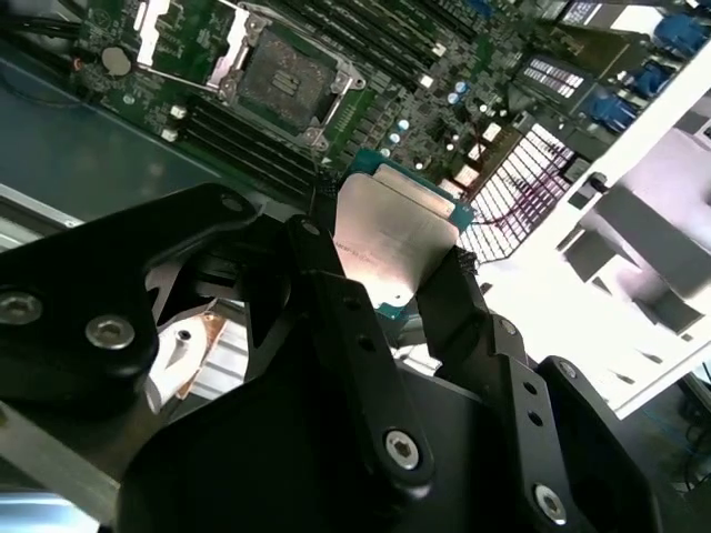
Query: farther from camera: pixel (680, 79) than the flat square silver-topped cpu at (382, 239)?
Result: yes
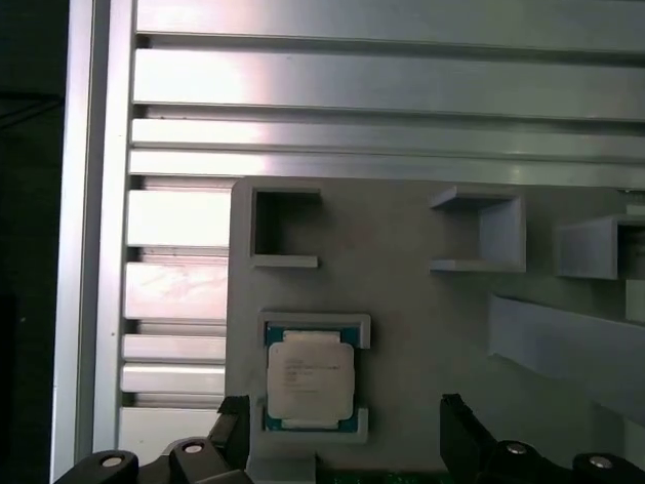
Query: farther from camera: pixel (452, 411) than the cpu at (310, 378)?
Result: no
